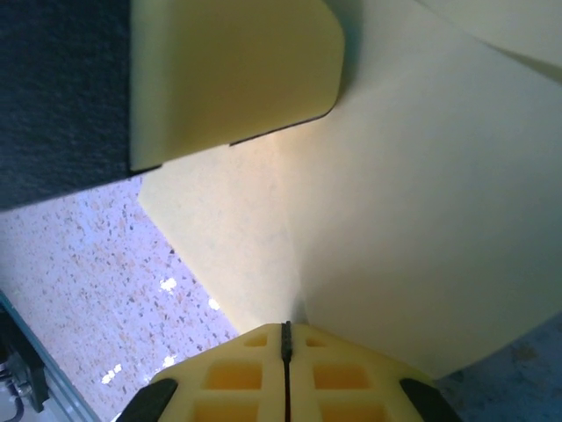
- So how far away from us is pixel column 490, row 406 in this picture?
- Looks like 67 mm.
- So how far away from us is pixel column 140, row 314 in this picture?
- Looks like 152 mm.
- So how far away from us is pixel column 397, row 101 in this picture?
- Looks like 63 mm.
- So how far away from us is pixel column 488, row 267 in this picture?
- Looks like 61 mm.
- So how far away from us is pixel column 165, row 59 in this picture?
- Looks like 39 mm.
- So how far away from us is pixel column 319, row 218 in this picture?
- Looks like 80 mm.
